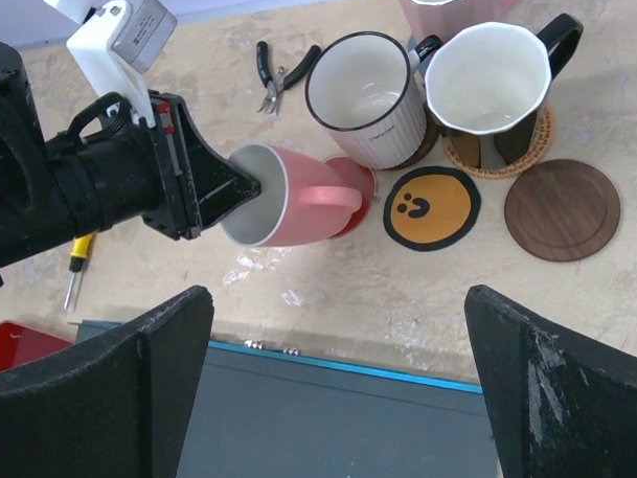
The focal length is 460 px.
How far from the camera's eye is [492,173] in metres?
0.401

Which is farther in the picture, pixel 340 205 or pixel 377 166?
pixel 377 166

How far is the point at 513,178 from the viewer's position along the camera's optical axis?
0.401m

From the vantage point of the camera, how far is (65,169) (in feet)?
0.887

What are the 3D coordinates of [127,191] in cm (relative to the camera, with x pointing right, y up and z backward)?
(-12.1, 3.0, -29.5)

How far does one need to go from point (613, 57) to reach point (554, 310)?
0.231 m

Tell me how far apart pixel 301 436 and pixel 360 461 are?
2.15 inches

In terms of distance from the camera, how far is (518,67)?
1.068 feet

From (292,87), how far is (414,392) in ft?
1.156

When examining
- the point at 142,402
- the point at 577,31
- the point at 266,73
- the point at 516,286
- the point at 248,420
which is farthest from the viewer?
the point at 266,73

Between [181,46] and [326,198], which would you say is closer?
[326,198]

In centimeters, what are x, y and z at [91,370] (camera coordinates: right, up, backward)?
(-4.0, -2.3, -8.2)

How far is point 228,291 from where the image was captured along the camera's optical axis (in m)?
0.494

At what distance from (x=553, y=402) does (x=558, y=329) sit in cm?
1.8

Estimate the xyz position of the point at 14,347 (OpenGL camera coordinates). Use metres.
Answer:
(-0.392, -0.141, -0.600)

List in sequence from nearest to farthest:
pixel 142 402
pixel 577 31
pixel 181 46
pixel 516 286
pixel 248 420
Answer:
1. pixel 142 402
2. pixel 577 31
3. pixel 516 286
4. pixel 248 420
5. pixel 181 46

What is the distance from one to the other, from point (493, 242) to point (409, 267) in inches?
3.08

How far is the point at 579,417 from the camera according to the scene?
0.250 ft

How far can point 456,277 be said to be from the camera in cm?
40.2

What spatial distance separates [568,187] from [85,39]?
1.214 feet

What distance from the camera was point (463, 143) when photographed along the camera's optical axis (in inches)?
12.99

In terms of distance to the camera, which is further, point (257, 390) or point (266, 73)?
point (266, 73)

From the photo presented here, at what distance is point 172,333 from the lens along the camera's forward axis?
0.382ft
